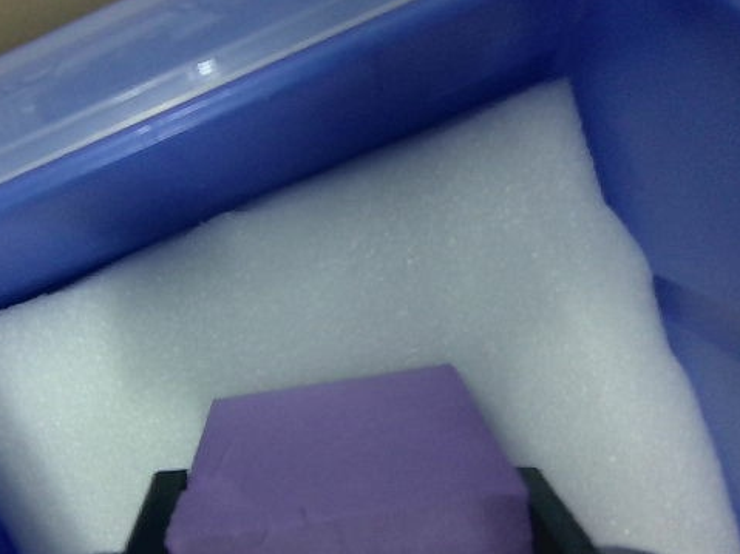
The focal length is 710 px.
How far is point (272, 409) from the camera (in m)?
0.171
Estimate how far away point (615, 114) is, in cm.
15.2
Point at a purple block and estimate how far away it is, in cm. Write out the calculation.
Pixel: (362, 496)
Opposite edges: (186, 491), (524, 491)
Apparent span = 524 - 186 = 338 px
Real span ≈ 6.2 cm
Distance = focal length · real span / apparent span = 710 · 6.2 / 338 = 13.0 cm
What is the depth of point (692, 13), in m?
0.114
